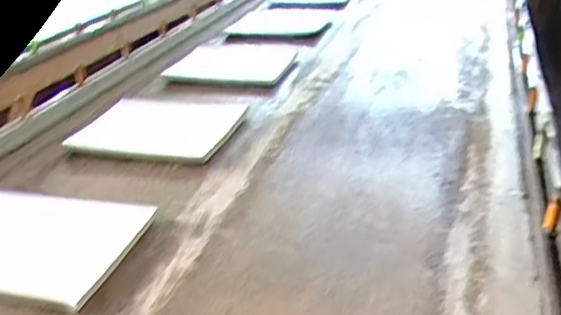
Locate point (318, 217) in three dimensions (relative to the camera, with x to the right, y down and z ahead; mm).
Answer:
(50, 78, 777)

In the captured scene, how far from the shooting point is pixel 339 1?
2120mm

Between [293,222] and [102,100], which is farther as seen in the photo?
[102,100]

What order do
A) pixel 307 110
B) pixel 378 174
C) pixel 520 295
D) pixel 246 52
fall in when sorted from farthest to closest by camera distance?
pixel 246 52 → pixel 307 110 → pixel 378 174 → pixel 520 295

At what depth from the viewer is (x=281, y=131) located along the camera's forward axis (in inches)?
41.77

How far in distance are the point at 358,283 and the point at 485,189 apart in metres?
0.287

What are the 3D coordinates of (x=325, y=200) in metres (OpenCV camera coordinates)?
(0.061, 0.059, 0.819)

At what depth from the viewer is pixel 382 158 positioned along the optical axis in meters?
0.939

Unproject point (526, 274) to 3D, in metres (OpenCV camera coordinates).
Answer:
(0.275, 0.131, 0.670)

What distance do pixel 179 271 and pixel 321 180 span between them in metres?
0.267

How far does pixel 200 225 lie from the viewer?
79.7 cm

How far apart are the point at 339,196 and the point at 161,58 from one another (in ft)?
2.732

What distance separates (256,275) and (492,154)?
1.510 ft

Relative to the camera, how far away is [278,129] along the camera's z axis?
106.6cm

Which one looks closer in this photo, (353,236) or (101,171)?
(353,236)

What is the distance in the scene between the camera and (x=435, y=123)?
1.033 meters

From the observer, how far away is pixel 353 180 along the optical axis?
88.8cm

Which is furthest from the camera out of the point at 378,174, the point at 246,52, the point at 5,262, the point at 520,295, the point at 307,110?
the point at 246,52

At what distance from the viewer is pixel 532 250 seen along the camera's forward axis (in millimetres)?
694

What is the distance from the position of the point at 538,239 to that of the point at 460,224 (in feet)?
0.337

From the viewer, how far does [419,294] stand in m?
0.642

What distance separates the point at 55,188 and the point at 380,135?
542 mm

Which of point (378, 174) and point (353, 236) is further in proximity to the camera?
point (378, 174)
